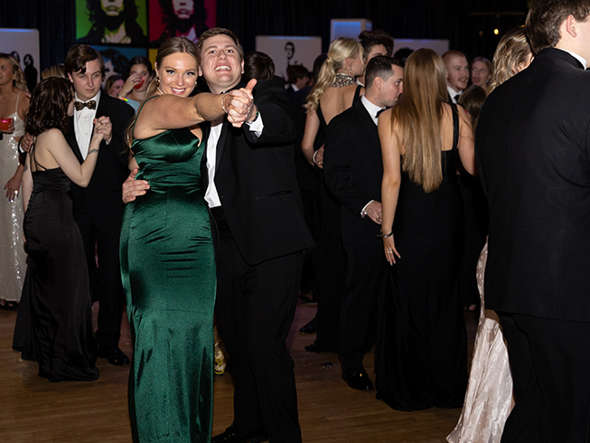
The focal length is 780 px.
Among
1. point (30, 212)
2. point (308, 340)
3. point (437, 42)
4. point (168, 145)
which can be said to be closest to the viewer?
point (168, 145)

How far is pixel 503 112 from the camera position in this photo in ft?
7.61

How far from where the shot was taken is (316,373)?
14.6ft

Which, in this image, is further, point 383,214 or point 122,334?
point 122,334

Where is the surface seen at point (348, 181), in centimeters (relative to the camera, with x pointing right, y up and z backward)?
(28, 21, -417)

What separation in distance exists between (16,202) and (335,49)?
274 cm

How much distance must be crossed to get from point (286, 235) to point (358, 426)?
120 cm

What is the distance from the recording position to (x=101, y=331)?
15.4ft

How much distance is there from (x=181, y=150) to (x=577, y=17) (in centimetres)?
138

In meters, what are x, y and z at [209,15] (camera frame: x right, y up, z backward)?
(-1.62, 3.88, -14.64)

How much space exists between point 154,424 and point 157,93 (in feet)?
4.08

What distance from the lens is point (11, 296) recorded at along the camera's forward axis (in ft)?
19.2

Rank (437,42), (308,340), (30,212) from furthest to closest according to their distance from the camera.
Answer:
1. (437,42)
2. (308,340)
3. (30,212)

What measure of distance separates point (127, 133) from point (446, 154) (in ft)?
5.22

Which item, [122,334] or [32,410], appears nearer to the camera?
[32,410]

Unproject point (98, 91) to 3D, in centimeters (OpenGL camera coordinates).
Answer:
(-118, 78, -462)

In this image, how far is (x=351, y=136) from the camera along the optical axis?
4140mm

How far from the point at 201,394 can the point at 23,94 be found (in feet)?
11.8

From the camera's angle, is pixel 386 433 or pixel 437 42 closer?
pixel 386 433

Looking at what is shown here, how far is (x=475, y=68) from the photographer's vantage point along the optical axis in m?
7.22

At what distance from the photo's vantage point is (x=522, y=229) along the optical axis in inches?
87.8

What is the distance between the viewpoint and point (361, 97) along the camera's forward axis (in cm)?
425

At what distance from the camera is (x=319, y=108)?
5044 millimetres
